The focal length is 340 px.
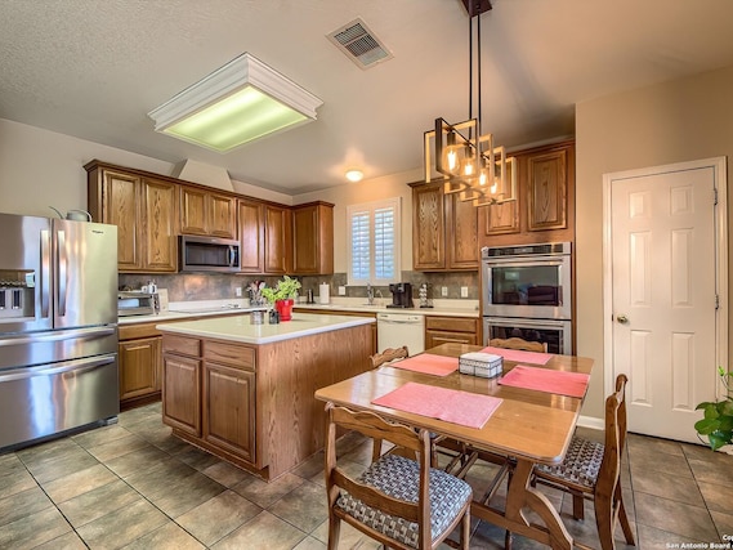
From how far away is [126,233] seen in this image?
3.64 metres

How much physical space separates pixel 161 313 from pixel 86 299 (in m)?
1.06

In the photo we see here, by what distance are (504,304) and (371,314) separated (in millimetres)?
1639

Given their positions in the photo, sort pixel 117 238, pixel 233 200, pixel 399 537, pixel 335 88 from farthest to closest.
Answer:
pixel 233 200, pixel 117 238, pixel 335 88, pixel 399 537

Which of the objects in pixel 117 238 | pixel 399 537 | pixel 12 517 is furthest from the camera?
pixel 117 238

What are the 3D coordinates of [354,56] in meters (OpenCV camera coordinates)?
(-0.08, -1.47, 2.31)

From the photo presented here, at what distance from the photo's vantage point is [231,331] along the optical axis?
2.36m

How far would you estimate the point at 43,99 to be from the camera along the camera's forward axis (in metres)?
2.81

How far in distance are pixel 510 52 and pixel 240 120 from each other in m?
2.10

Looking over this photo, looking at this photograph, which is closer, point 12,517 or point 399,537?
point 399,537

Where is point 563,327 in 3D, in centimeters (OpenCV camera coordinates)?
(176, 47, 310)

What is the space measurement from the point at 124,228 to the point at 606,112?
4708 millimetres

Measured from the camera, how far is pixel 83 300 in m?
2.95

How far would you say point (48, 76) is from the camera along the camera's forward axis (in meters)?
2.49

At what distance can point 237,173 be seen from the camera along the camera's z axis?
4859 mm

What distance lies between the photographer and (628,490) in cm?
210

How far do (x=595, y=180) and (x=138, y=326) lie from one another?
4.51 meters

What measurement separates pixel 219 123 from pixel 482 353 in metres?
2.74

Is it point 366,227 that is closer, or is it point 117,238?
point 117,238

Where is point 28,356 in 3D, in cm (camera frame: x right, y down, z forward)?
(-264, 63, 267)

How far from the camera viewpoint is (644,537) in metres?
1.70

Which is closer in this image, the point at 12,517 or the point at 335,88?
the point at 12,517

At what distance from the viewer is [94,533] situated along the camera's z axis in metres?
1.75
